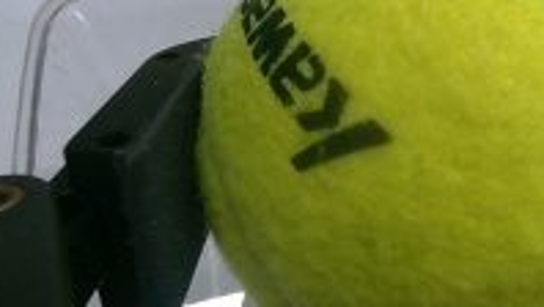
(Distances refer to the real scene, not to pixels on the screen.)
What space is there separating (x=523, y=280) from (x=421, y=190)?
0.013 metres

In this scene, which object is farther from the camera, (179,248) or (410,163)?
(179,248)

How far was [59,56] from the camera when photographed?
13.3cm

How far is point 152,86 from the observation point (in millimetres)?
91

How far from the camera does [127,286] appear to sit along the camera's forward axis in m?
0.084

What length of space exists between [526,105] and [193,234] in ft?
0.190

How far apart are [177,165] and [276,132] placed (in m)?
0.033

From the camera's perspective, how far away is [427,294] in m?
0.053

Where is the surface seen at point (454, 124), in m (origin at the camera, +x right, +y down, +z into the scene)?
(0.015, -0.002, 0.048)

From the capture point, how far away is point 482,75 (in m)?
0.048

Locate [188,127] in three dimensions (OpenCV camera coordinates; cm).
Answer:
(-1.1, -0.4, 8.9)

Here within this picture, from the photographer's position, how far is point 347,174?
0.052 metres

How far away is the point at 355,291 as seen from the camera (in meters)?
0.056

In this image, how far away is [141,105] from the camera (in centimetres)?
8.6

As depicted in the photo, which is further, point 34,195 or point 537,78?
point 34,195

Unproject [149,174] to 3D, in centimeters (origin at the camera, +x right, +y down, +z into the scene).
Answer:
(-1.5, 0.2, 7.9)

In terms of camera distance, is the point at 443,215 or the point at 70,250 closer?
the point at 443,215

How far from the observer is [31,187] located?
0.081 m

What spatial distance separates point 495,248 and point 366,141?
0.015 metres
